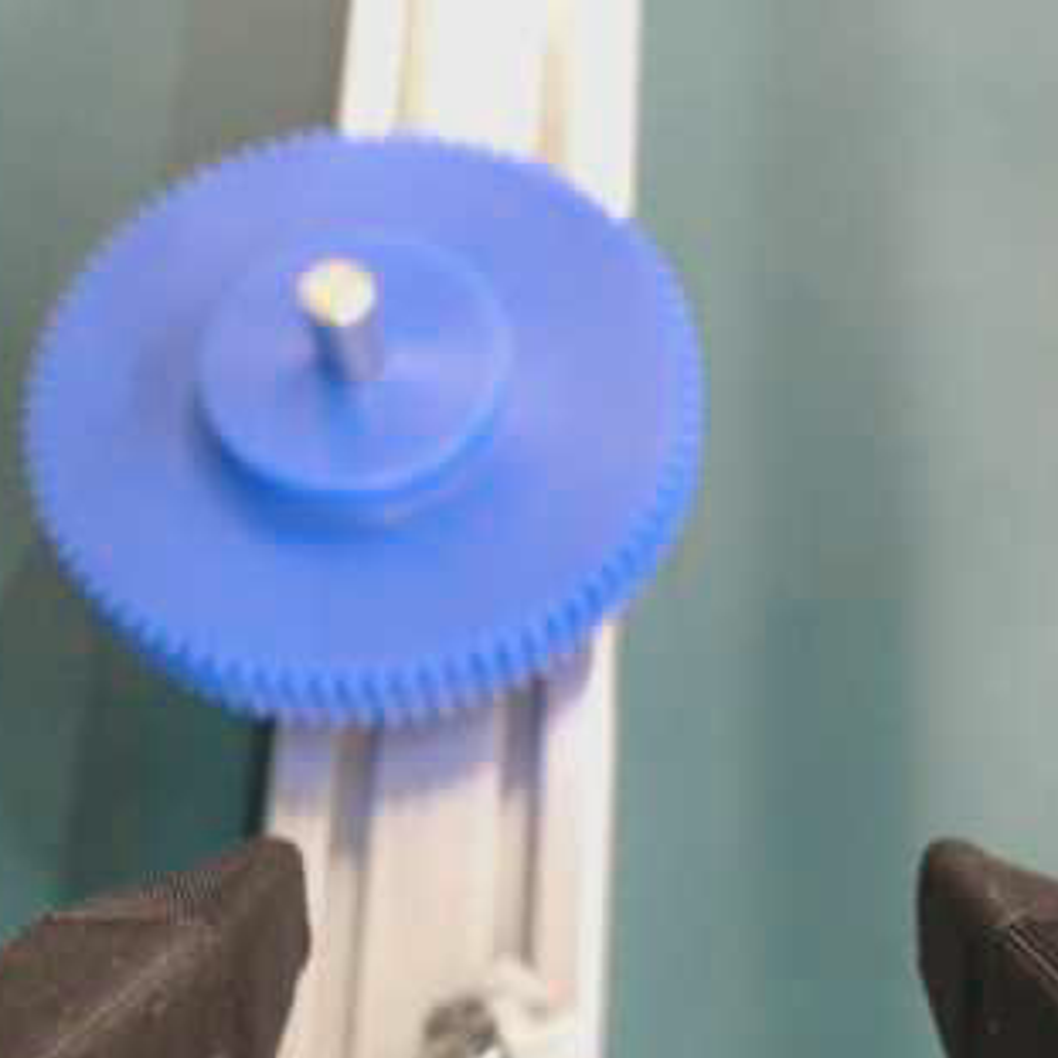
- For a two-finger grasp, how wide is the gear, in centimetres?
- 12.1 cm
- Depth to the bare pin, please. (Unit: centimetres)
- 30.8 cm
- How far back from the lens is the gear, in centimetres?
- 37.2 cm
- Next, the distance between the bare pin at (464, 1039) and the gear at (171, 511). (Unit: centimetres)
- 12.0 cm
